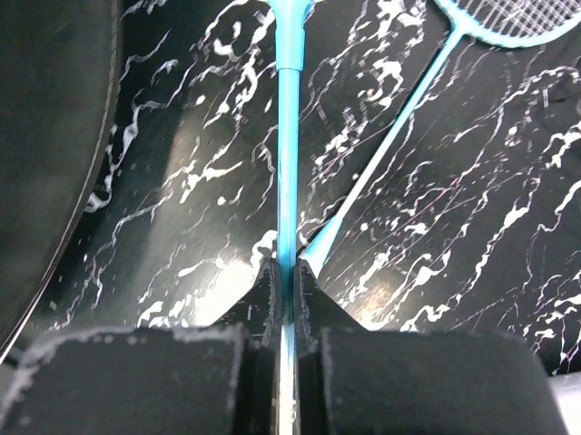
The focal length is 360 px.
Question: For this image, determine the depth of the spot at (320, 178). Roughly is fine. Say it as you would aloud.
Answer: Three hundred thirty-one millimetres.

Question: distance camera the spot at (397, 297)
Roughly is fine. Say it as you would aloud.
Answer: Three hundred fifty-five millimetres.

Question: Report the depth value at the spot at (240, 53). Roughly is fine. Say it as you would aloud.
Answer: Three hundred nine millimetres.

